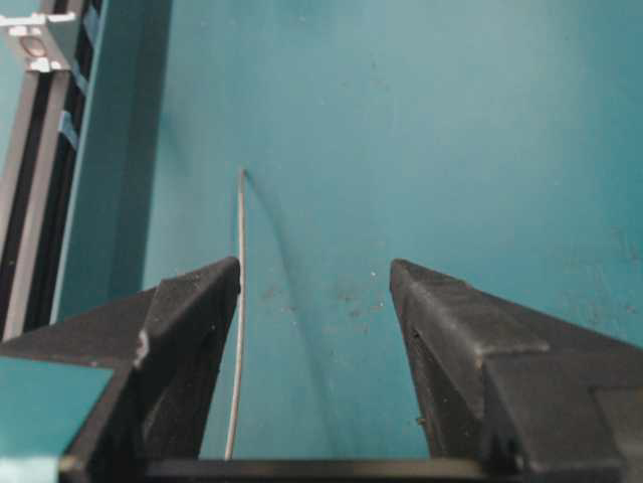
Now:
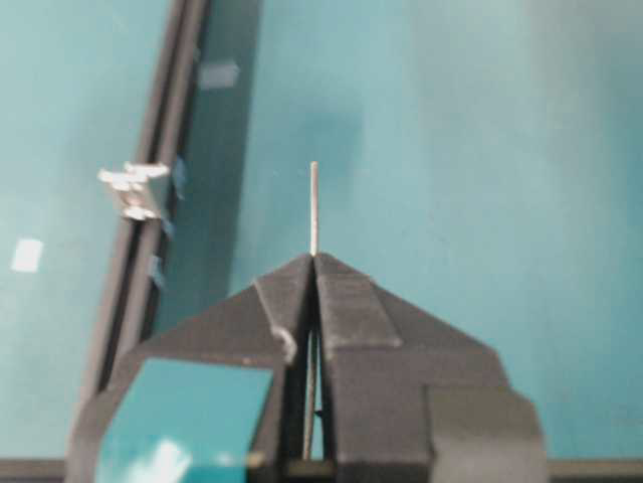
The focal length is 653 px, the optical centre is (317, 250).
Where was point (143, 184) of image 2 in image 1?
[42, 28]
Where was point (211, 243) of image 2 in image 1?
[134, 101]
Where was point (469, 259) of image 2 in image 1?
[412, 108]
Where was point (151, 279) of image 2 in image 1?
[63, 136]
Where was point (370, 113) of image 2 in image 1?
out of view
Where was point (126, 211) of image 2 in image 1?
[30, 64]
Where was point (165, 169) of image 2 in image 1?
[72, 16]
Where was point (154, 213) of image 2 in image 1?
[61, 64]
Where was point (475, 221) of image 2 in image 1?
[419, 68]
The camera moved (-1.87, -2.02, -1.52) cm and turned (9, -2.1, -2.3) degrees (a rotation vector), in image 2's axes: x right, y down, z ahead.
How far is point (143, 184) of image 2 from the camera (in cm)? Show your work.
In image 1: (42, 28)
Lens distortion: small
Corrected for the turn = (42, 28) rotated by (-9, 2.1, 2.3) degrees = (87, 130)
Parallax in x = 87 - 143 = -56 px
Pixels from centre = 87 - 317 = -230 px
Depth = (focal length * move right - pixels from centre * move ahead) / parallax = (653 * (-1.87) - (-230) * (-1.52)) / (-56) = (-1221.11 - 349.6) / (-56) = -1570.71 / (-56) = 28.0 cm
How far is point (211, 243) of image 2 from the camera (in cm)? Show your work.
In image 1: (134, 101)
Lens distortion: small
Corrected for the turn = (134, 101) rotated by (-9, 2.1, 2.3) degrees = (167, 200)
Parallax in x = 167 - 211 = -44 px
Pixels from centre = 167 - 317 = -150 px
Depth = (focal length * move right - pixels from centre * move ahead) / parallax = (653 * (-1.87) - (-150) * (-1.52)) / (-44) = (-1221.11 - 228) / (-44) = -1449.11 / (-44) = 32.9 cm
